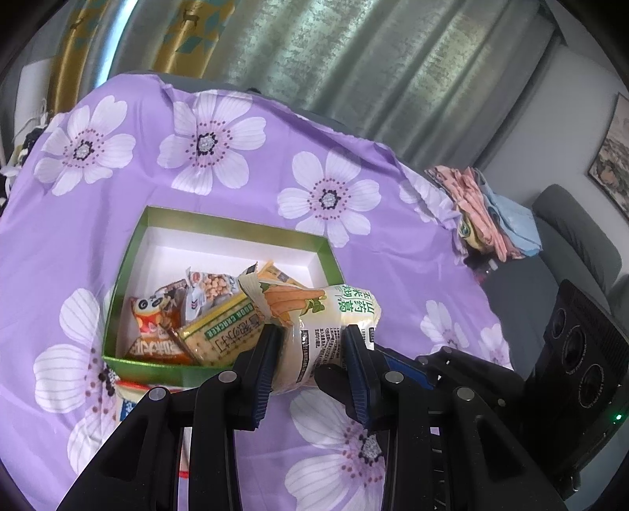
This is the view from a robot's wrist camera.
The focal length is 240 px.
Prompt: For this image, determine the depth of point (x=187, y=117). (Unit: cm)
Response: ~33.6cm.

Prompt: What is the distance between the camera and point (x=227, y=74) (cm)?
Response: ~59.1cm.

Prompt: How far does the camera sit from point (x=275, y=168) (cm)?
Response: ~46.7cm.

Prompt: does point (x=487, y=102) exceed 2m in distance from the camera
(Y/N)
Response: N.

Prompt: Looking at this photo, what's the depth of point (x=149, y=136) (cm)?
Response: ~34.6cm.

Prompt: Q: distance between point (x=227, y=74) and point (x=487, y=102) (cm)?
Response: ~123.6cm.

